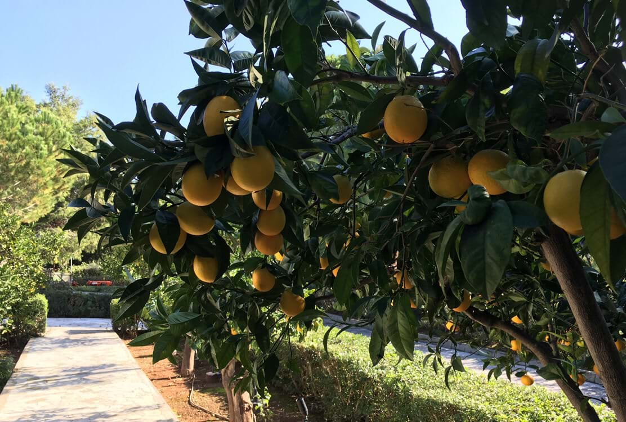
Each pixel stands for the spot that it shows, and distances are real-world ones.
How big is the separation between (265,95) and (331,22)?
0.36m

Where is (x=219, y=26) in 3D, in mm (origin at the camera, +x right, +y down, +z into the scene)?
(-157, -311, 759)

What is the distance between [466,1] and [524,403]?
3.96 meters

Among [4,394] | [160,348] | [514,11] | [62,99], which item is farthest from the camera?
[62,99]

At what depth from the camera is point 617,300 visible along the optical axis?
61.7 inches

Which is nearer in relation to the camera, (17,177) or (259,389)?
(259,389)

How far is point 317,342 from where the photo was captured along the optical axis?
647cm

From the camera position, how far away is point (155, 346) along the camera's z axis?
1157 mm

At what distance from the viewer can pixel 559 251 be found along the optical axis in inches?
34.1

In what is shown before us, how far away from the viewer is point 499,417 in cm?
339

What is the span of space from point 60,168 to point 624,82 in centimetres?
1547

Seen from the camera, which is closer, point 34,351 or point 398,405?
point 398,405

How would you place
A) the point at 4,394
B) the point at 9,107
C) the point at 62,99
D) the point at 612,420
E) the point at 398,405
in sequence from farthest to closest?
the point at 62,99 > the point at 9,107 > the point at 4,394 > the point at 398,405 > the point at 612,420

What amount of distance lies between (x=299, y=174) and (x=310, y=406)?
18.6ft

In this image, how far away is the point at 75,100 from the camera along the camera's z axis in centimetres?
2502

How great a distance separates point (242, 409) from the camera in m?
3.90

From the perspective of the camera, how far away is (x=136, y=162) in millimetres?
680

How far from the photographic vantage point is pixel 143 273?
9.21 meters

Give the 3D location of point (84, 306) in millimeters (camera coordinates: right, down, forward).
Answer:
(-8143, 3395, 16062)

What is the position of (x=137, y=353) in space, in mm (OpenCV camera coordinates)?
(-3711, 3011, 9523)

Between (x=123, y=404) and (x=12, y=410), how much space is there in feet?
4.00

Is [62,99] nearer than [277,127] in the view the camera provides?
No

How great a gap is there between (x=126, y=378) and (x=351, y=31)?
7.42m
